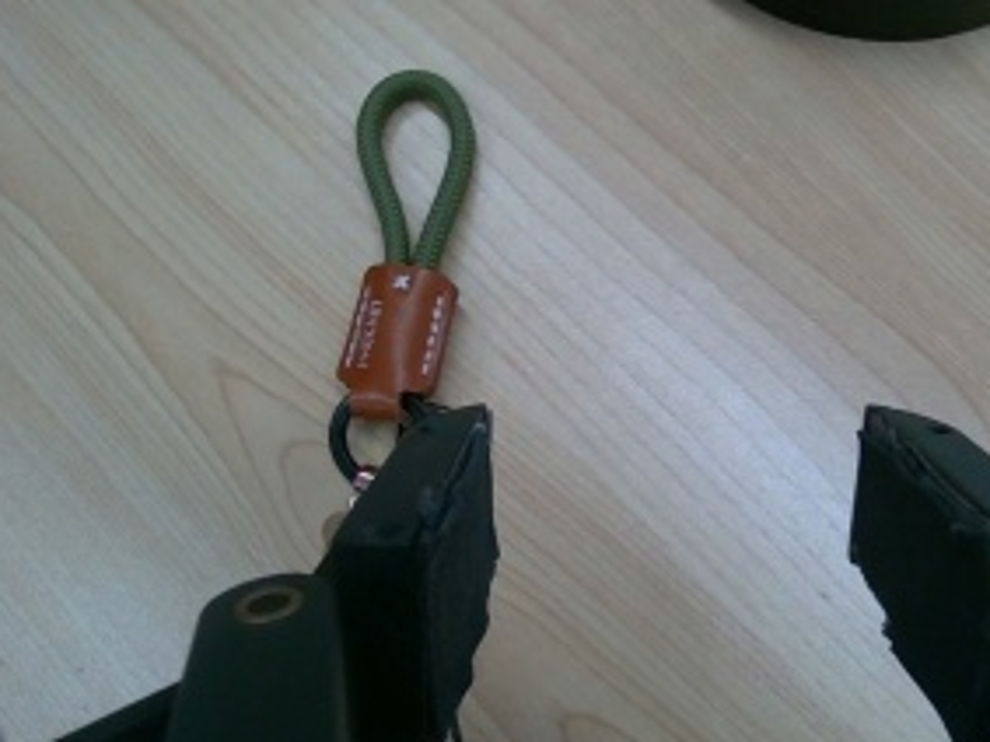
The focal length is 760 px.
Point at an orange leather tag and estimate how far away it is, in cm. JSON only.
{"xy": [407, 295], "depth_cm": 19.2}
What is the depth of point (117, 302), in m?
0.21
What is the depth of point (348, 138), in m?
0.22
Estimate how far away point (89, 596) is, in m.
0.19
